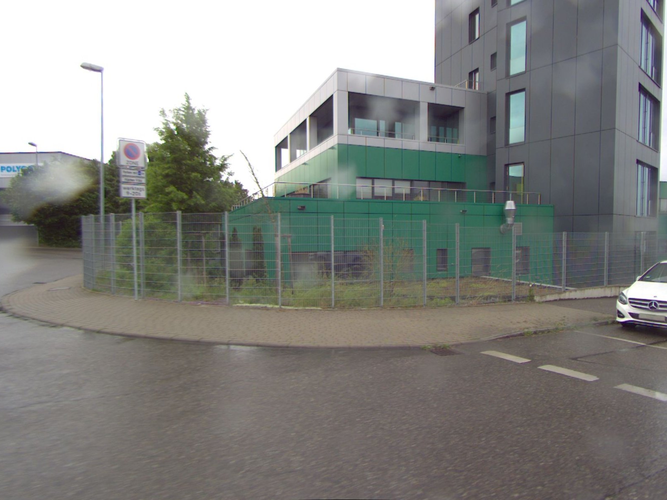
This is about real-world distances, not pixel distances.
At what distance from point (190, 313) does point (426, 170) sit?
68.3ft

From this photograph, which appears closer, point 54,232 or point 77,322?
point 77,322

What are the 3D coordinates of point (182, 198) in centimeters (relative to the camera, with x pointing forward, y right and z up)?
(1274, -461, 151)

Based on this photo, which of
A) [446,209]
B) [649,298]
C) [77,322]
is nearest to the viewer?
[77,322]

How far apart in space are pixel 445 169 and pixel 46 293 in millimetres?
22576

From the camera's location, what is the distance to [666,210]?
41.8 m

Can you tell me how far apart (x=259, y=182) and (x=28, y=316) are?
19.9ft

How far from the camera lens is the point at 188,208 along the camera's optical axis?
1267 cm

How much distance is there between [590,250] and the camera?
1390 centimetres

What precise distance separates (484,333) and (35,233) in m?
38.7

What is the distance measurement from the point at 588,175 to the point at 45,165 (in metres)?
38.9

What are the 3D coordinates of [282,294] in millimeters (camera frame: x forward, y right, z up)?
(11008, -1370, -1150)

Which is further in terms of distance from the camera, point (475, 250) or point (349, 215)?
point (349, 215)

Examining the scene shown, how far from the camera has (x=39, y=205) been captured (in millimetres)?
32455

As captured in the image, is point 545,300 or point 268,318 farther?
point 545,300

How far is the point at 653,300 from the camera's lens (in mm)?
8203

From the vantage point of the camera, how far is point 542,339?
7.29 meters

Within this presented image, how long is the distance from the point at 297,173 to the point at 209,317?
2467 centimetres

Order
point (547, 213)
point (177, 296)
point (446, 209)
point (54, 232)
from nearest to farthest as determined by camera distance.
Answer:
point (177, 296) < point (446, 209) < point (547, 213) < point (54, 232)

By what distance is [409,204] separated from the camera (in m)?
19.7

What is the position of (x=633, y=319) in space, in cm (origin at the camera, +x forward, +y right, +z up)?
(834, 626, -140)

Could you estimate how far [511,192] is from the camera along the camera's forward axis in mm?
22558

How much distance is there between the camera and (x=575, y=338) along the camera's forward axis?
24.5ft
